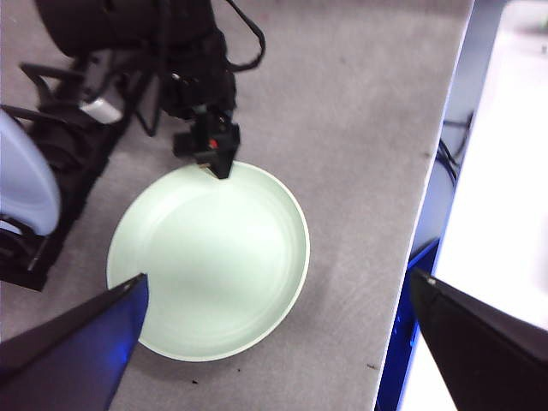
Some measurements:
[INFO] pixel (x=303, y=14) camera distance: 51 centimeters
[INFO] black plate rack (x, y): (x=60, y=138)
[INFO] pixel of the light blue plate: (x=26, y=171)
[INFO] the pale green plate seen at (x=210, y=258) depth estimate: 40 centimeters
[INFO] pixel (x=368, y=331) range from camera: 35 centimeters
